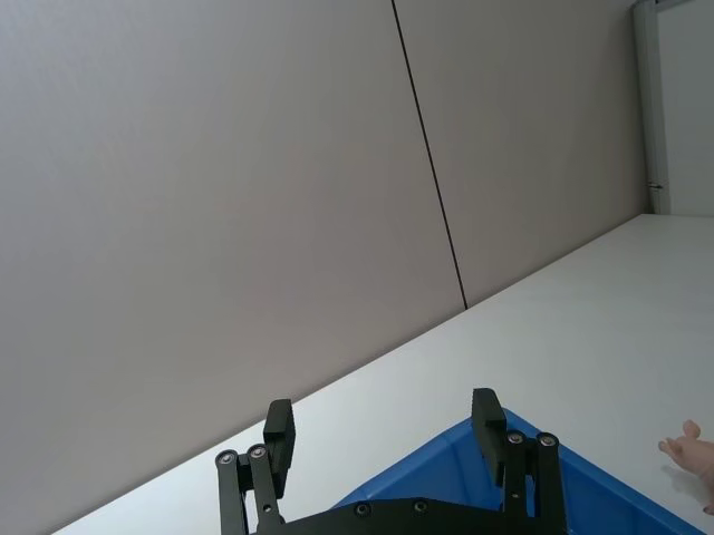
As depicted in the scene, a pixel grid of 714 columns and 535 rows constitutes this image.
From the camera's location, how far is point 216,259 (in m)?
0.477

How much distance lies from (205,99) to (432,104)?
0.288m

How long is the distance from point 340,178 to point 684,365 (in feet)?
1.353

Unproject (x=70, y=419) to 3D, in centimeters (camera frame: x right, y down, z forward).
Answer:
(-28.4, 15.7, 42.9)

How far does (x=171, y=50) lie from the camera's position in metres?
0.435

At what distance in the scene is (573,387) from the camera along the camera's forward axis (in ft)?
1.455

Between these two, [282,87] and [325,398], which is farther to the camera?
[325,398]

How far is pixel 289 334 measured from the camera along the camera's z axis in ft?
1.738

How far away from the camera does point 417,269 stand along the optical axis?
607mm

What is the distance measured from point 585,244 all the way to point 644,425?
44.4cm

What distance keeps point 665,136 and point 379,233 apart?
52.5 cm

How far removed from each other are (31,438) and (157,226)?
233 millimetres

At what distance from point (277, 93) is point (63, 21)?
0.202m

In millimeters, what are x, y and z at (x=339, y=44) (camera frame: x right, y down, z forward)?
(-23, -256, 515)

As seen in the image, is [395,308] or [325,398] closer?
[325,398]

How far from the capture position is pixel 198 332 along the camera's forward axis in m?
0.477

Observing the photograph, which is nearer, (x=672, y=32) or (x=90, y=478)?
(x=90, y=478)

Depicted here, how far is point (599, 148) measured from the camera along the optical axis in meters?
0.726

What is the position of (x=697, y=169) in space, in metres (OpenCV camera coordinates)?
(0.540, -0.145, 0.693)

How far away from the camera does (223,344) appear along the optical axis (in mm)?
493

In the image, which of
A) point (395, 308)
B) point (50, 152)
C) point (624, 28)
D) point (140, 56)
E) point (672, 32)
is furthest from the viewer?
point (624, 28)

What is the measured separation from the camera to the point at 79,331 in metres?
0.423

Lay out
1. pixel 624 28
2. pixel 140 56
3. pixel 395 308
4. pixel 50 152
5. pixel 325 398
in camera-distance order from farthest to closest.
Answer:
pixel 624 28 → pixel 395 308 → pixel 325 398 → pixel 140 56 → pixel 50 152
